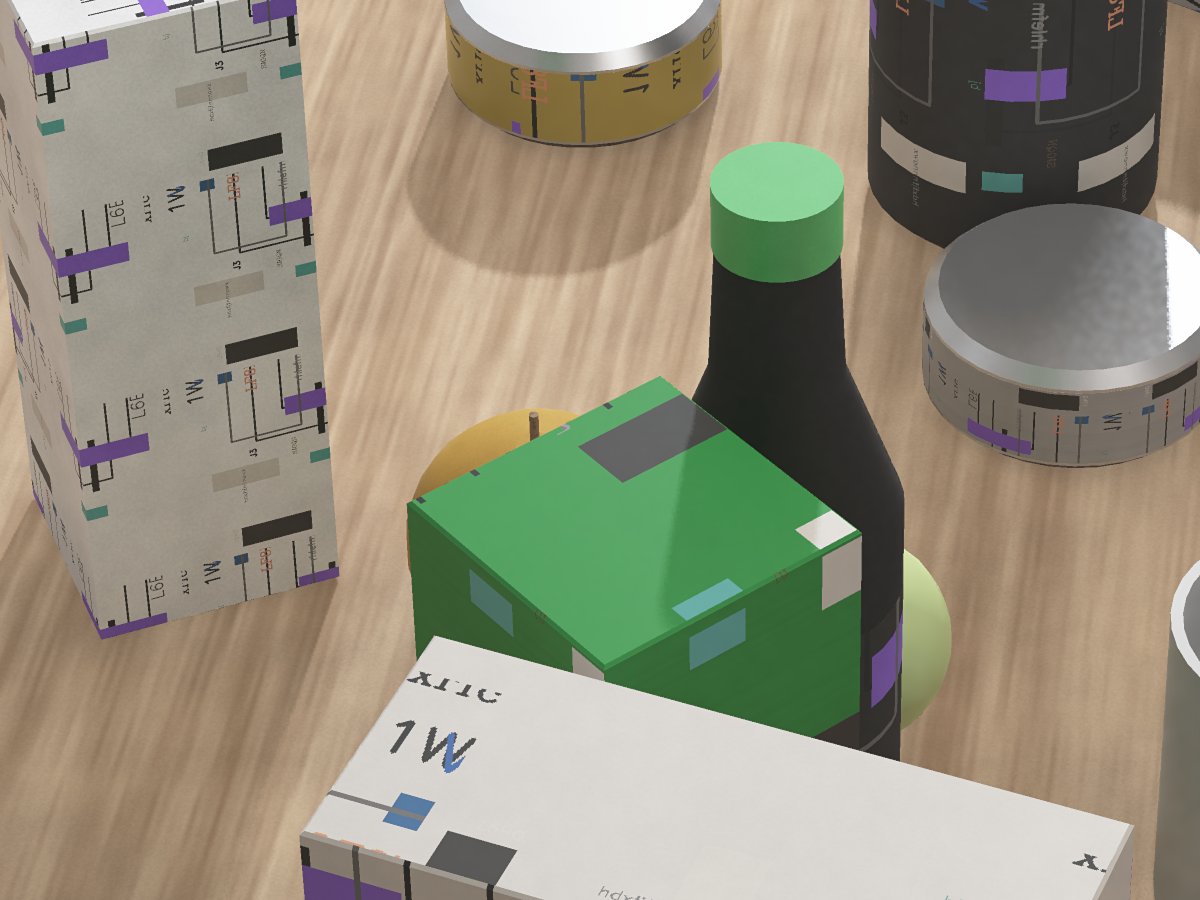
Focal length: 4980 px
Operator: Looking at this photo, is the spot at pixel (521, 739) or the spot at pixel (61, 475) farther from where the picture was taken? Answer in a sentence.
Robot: It would be the spot at pixel (61, 475).
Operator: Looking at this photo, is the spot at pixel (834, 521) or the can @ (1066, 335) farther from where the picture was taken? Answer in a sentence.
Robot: It would be the can @ (1066, 335).
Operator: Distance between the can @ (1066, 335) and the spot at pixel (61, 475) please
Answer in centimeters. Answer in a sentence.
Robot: That's roughly 28 centimeters.
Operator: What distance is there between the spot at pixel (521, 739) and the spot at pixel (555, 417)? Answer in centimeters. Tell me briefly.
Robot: Best guess: 32 centimeters.
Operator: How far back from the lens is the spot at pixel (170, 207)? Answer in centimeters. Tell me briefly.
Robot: 127 centimeters, roughly.
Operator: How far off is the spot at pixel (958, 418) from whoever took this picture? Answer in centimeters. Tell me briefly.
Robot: Around 140 centimeters.
